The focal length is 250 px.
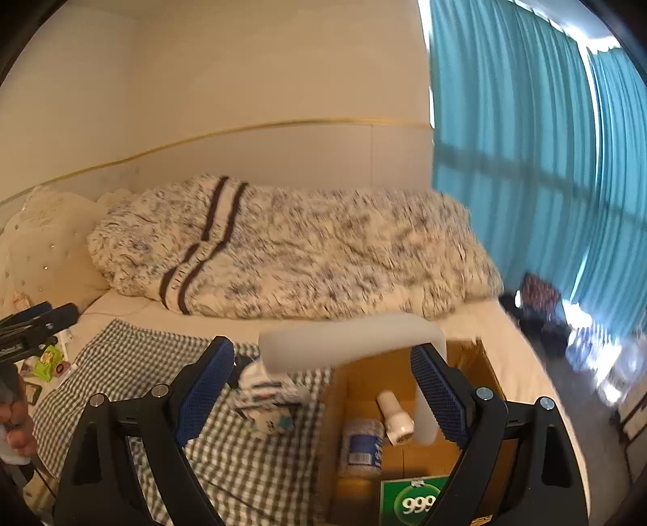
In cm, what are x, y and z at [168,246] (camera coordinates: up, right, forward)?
(10.3, -63.2, 87.9)

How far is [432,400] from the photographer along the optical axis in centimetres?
8.6

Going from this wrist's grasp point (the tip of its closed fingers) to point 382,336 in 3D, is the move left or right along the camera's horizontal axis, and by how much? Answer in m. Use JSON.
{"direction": "right", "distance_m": 0.028}

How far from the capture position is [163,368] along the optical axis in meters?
0.486

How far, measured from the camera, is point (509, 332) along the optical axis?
51.4 cm

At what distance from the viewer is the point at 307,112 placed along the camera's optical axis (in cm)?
111.7

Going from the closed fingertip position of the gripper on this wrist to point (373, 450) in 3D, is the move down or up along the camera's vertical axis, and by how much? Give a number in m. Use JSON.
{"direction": "down", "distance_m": 0.209}

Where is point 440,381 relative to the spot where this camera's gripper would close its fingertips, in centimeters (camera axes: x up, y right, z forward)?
(-0.5, 4.4, -4.8)

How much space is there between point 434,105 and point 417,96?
12.3cm

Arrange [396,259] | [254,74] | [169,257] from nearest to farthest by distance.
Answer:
[396,259] < [169,257] < [254,74]

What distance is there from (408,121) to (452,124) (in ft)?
0.936

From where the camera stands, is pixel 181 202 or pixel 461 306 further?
pixel 181 202

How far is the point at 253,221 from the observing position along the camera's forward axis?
1015 mm

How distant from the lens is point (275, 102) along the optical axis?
3.620ft

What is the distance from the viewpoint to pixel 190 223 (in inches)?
35.53

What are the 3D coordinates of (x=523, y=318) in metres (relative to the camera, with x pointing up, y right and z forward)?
(-0.325, 1.398, 1.312)

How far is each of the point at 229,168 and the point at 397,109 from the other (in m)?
0.979

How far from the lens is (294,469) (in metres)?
0.299

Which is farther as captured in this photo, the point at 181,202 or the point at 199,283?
the point at 181,202

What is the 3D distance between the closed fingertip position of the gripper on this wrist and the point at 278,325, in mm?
534

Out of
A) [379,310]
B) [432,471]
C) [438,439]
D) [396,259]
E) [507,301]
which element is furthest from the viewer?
[507,301]

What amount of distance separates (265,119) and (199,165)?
48.2cm

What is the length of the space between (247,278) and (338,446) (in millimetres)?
544

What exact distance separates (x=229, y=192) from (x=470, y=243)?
3.160ft

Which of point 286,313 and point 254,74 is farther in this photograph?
point 254,74

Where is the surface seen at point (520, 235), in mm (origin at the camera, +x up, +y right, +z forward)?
(252, 1361, 1317)

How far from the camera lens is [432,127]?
1070 mm
